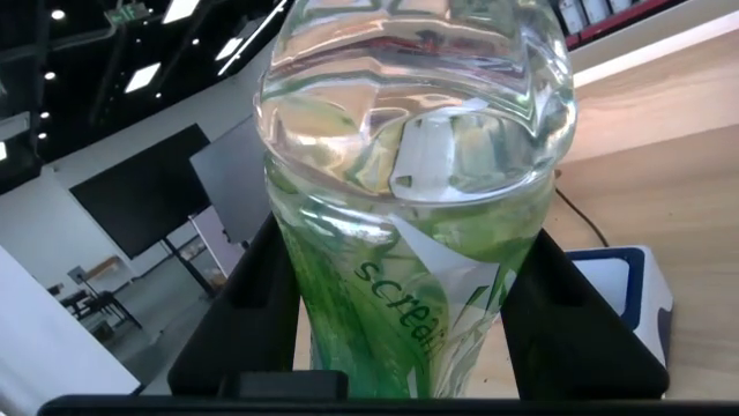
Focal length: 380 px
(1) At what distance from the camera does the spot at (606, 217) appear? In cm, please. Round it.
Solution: 50 cm
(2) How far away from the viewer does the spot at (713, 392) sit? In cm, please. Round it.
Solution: 28 cm
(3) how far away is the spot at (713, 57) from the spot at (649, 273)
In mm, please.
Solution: 366 mm
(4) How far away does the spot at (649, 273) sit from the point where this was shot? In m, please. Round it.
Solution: 0.31 m
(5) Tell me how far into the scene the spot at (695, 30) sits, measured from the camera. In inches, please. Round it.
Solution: 16 in
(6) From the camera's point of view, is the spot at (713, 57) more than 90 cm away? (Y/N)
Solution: N
